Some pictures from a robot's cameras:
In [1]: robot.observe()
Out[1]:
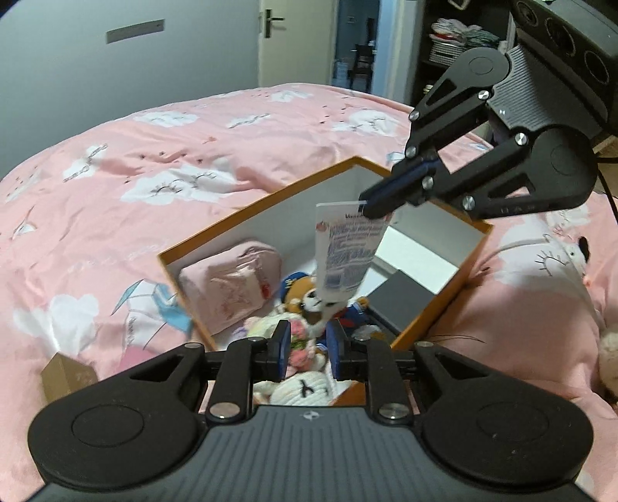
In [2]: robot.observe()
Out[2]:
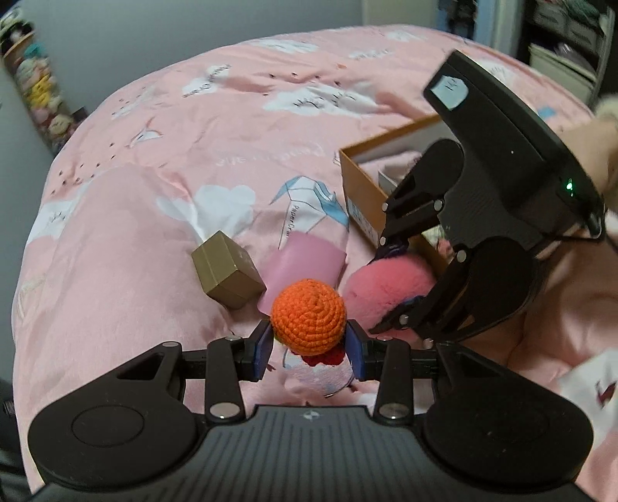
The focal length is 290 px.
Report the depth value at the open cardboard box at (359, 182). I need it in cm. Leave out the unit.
29.9

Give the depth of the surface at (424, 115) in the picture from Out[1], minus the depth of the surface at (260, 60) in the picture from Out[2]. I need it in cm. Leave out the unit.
-55.1

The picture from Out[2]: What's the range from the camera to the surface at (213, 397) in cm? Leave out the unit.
6.6

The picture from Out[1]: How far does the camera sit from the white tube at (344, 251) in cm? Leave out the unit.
22.5

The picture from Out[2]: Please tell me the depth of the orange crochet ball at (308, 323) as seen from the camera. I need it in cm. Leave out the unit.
14.2

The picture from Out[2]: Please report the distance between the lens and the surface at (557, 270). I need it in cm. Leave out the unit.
23.5

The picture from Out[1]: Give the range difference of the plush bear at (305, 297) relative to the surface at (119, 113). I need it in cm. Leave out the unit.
-116.8

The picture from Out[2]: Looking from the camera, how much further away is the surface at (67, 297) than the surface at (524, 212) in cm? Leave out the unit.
10.5

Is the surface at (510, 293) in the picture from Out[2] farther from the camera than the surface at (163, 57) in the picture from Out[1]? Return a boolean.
false

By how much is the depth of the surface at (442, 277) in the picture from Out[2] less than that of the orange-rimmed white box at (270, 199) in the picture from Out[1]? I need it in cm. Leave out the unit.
16.2

